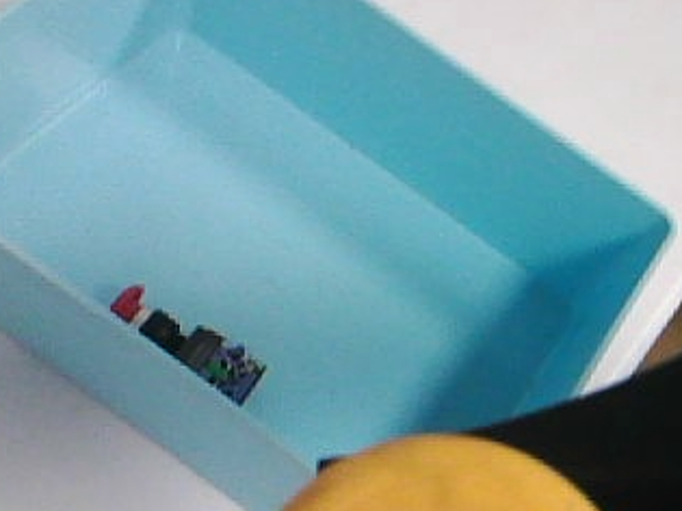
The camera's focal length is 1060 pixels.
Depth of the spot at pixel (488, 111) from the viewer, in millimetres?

572mm

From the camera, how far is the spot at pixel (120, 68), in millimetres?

629mm

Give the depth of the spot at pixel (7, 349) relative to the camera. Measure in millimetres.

533mm

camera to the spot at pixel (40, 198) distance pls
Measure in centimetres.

57.7cm

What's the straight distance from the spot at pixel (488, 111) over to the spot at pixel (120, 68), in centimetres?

21.4cm

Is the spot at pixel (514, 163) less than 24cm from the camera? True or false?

false

